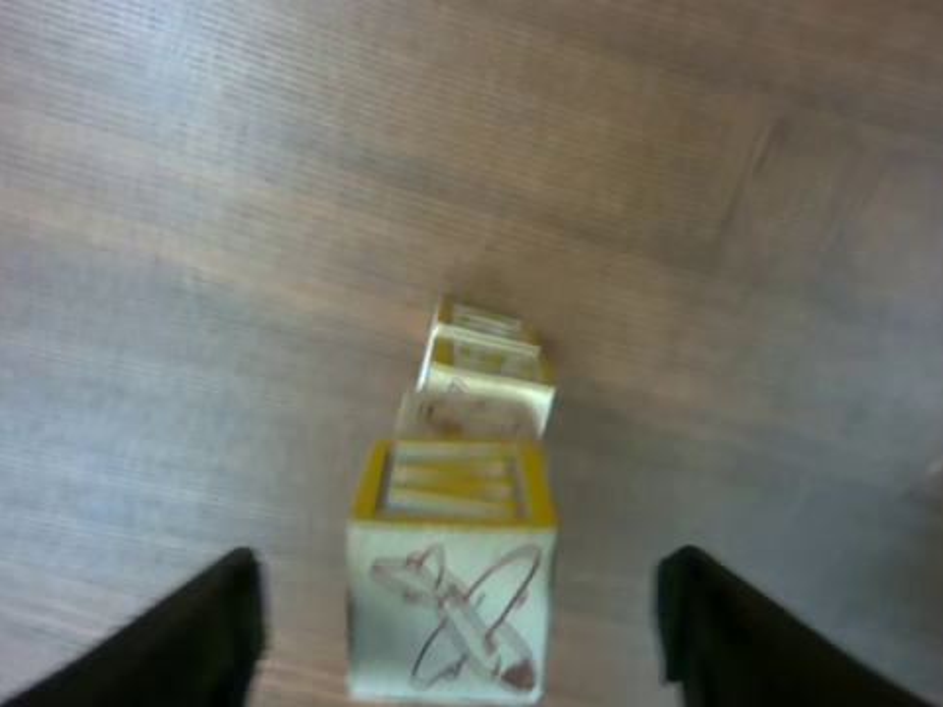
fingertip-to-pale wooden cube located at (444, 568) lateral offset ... left 0.1 in
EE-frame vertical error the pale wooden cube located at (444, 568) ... up 0.2 in
